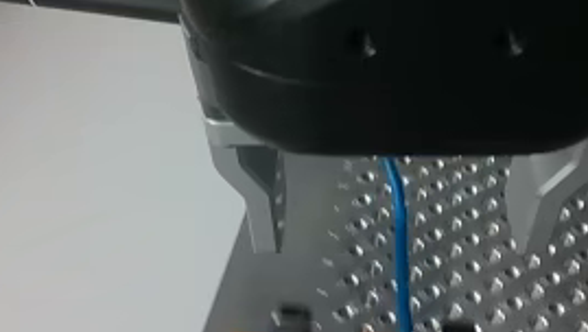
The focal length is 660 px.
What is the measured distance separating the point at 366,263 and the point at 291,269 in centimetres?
3.7

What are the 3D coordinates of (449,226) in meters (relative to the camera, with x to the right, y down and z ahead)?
(0.084, 0.032, 0.352)

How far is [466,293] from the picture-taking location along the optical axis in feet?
1.032

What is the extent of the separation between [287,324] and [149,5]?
0.547 m

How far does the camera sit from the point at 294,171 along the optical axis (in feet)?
1.260

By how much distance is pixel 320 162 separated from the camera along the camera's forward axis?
15.34 inches

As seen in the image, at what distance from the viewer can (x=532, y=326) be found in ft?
1.001

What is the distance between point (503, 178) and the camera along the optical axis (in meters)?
0.381

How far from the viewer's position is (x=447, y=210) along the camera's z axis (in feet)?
1.179

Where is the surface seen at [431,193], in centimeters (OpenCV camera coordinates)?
(7.8, 1.5, 37.0)

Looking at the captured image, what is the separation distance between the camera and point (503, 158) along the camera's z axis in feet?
1.295

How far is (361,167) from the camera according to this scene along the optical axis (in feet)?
1.271

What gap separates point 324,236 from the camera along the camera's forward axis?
0.343m

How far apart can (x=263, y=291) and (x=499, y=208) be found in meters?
0.141

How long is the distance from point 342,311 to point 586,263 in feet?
0.432

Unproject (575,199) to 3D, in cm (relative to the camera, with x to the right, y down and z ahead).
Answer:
(16.1, 1.9, 36.8)

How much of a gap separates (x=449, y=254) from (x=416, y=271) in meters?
0.022
